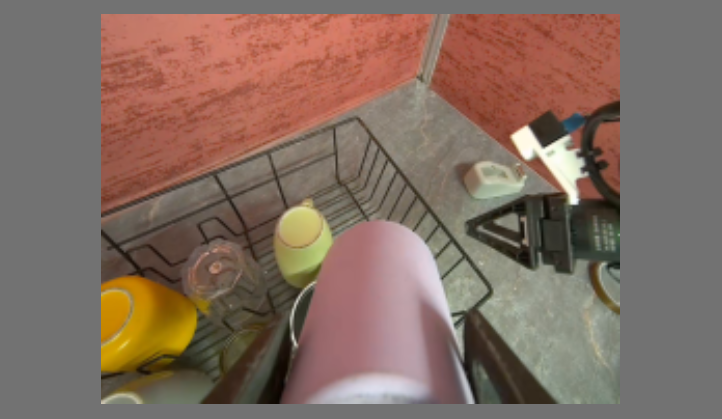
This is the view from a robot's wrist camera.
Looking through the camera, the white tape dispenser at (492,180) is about 51.8 centimeters away.
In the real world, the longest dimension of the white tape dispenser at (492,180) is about 12.8 centimeters.
